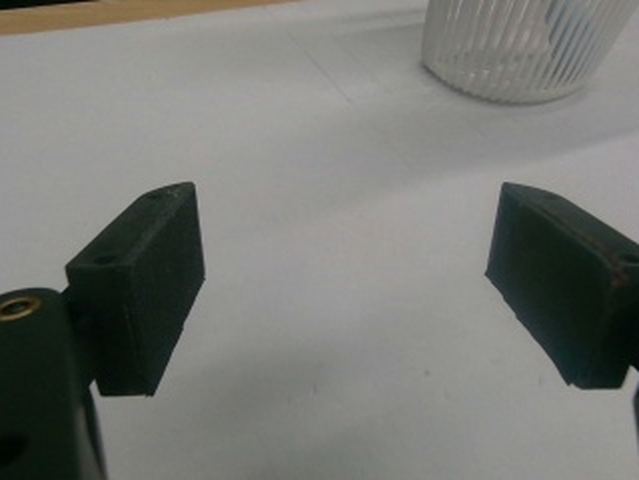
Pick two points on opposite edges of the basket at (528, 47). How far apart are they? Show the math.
Real span: about 11.7 cm
Edges: (422, 52), (608, 52)
Span in pixels = 608 - 422 = 186 px
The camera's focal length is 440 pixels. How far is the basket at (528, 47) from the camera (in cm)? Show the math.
Depth = focal length * real span / span in pixels = 440 * 11.7 / 186 = 27.7 cm
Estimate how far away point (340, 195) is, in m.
0.22
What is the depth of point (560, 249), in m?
0.09
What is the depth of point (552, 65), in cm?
26.5
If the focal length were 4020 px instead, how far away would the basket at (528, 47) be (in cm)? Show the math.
Depth = focal length * real span / span in pixels = 4020 * 11.7 / 186 = 252.9 cm
